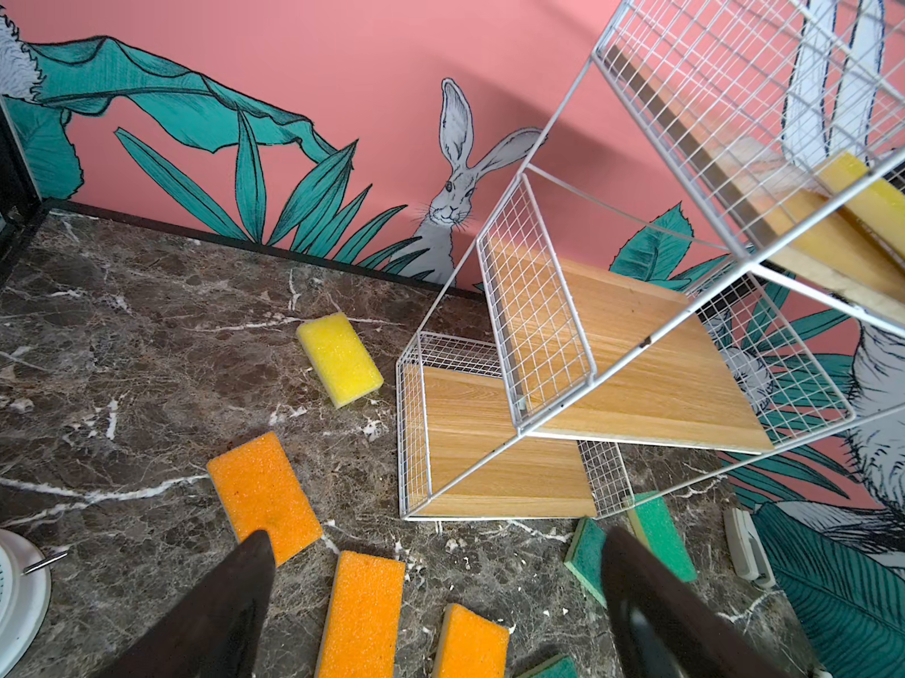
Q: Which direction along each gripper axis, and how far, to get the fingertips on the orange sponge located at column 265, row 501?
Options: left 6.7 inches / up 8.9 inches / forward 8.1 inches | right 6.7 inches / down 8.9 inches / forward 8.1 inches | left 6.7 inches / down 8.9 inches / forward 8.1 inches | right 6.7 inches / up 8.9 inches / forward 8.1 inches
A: left 6.7 inches / down 8.9 inches / forward 8.1 inches
